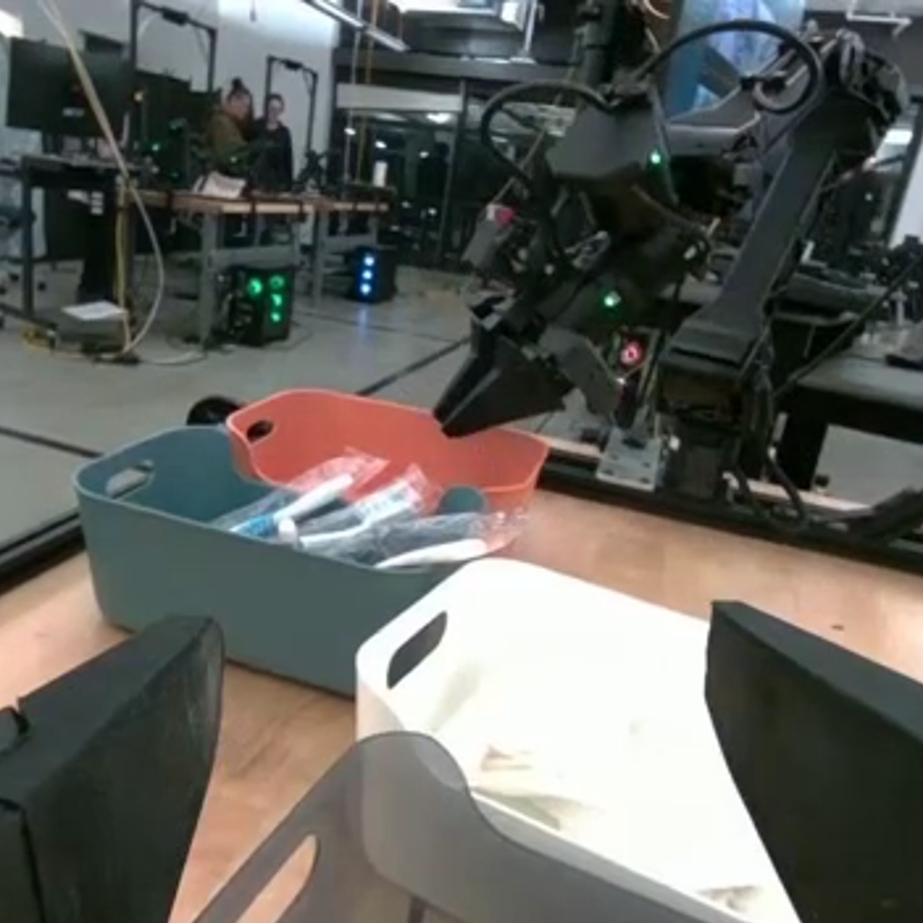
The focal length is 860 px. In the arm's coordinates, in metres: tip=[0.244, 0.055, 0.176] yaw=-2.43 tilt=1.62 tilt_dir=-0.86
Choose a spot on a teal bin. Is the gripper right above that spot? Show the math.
Teal bin: at (298, 606)
Where the gripper would land: below the picture
Gap right in the picture ≈ -0.034 m
Gap up in the picture ≈ 0.259 m
Picture right, in the arm's axes = (cos(yaw), sin(yaw)) = (cos(-2.43), sin(-2.43)) = (-0.757, -0.653)
Picture up, in the arm's axes = (-sin(yaw), cos(yaw)) = (0.653, -0.757)
Move = gap right * picture right + gap up * picture up = -0.034 * (-0.757, -0.653) + 0.259 * (0.653, -0.757) = (0.195, -0.174) m
Target = tip + move = (0.244, 0.055) + (0.195, -0.174) = (0.439, -0.119) m
Distance to move = sqrt(0.195^2 + (-0.174)^2) = 0.261 m
Lined up (within 0.02 m)? 0.261 >= 0.02, so no
